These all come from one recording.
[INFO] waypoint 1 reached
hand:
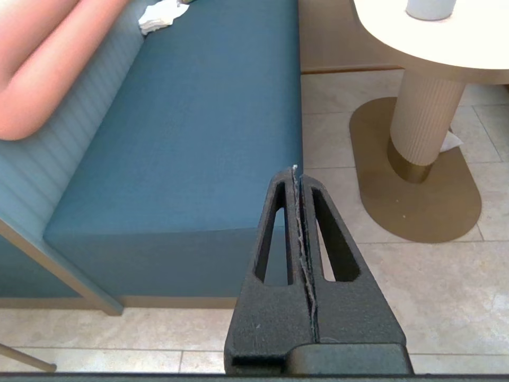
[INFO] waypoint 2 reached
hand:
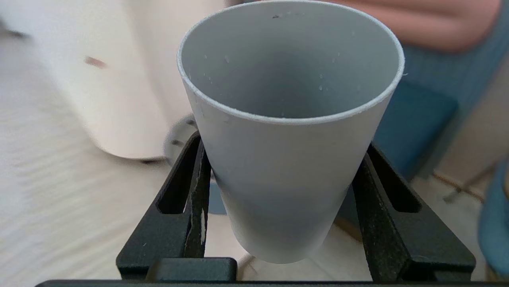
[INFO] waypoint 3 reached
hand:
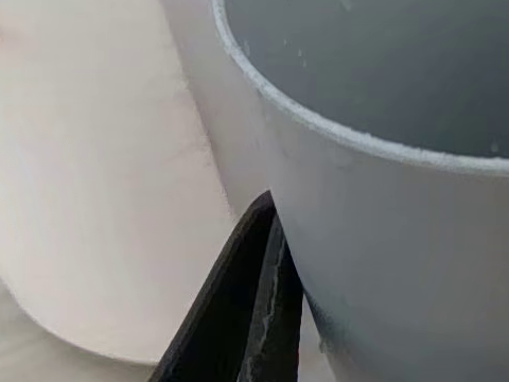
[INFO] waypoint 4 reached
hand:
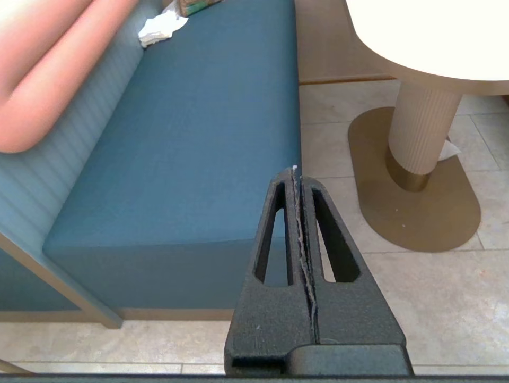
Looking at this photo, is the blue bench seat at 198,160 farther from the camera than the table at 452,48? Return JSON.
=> {"answer": true}
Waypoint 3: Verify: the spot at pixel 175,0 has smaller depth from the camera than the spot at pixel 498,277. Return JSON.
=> {"answer": false}
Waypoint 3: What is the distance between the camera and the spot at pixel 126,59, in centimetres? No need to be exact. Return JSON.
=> {"answer_cm": 18}
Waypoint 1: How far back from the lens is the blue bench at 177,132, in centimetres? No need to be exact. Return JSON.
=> {"answer_cm": 83}
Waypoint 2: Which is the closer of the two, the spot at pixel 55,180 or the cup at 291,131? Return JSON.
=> {"answer": "cup at 291,131"}
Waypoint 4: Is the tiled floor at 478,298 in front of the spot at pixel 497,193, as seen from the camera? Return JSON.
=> {"answer": true}
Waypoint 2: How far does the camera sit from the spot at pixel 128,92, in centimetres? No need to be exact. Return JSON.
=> {"answer_cm": 26}
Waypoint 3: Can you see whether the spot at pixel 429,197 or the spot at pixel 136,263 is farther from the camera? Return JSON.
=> {"answer": "spot at pixel 136,263"}
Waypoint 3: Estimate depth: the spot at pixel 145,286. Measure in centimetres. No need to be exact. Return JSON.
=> {"answer_cm": 23}
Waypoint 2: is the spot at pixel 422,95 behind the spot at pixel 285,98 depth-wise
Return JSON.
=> {"answer": true}
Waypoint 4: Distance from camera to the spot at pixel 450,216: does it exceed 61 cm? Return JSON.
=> {"answer": true}
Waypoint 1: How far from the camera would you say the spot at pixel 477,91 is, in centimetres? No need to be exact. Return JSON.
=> {"answer_cm": 149}
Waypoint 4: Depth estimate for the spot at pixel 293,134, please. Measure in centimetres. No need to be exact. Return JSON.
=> {"answer_cm": 82}
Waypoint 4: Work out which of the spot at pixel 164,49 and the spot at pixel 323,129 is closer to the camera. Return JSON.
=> {"answer": "spot at pixel 164,49"}
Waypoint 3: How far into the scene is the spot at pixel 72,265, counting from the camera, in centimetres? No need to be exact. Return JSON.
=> {"answer_cm": 23}
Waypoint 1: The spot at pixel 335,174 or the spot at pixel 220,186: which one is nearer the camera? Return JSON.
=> {"answer": "spot at pixel 220,186"}
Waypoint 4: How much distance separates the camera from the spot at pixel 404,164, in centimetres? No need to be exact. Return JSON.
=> {"answer_cm": 115}
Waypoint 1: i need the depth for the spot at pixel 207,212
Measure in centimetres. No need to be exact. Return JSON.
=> {"answer_cm": 67}
